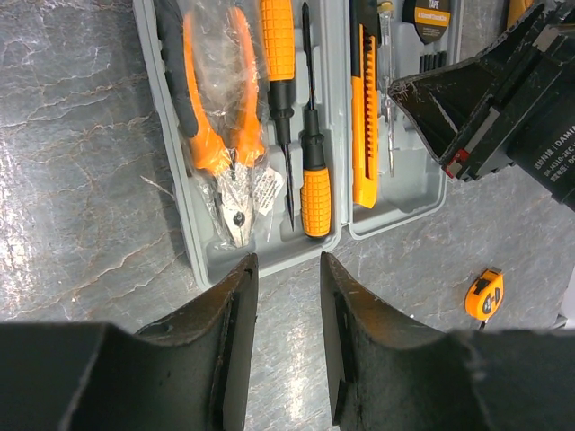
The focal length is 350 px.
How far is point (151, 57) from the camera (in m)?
0.18
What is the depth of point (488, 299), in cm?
46.7
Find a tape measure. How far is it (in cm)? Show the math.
Pixel: (483, 298)
Opposite edges: (474, 317), (498, 270)
Apparent span = sqrt((498 - 474)**2 + (317 - 270)**2) = 53 px
Real span ~ 7.2 cm
Depth = focal length * real span / apparent span = 350 * 7.2 / 53 = 47.5 cm
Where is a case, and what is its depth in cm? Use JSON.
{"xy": [410, 195], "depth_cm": 34.5}
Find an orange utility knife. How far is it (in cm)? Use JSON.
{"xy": [366, 49], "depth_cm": 24.6}
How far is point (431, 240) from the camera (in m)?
0.39
